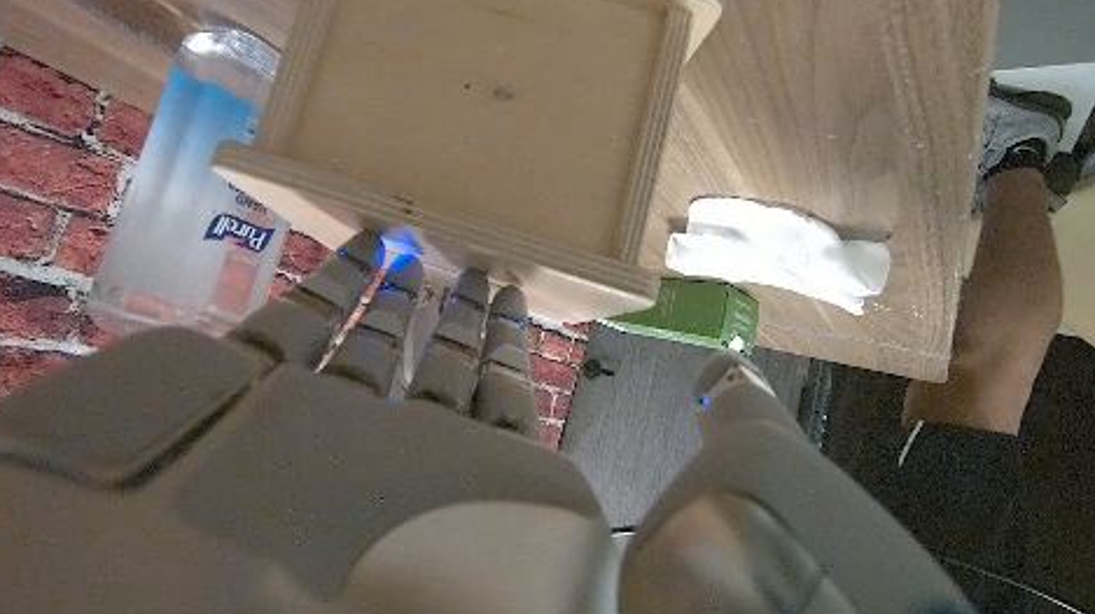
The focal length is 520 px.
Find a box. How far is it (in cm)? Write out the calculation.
Location: (491, 71)
Edges: (293, 34), (659, 156)
Span in pixels = √((659 - 293)² + (156 - 34)²) = 386 px
True span ≈ 11.1 cm
Depth = focal length · true span / span in pixels = 520 · 11.1 / 386 = 15.0 cm
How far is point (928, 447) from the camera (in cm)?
86.3
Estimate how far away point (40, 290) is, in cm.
55.6
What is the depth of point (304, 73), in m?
0.147
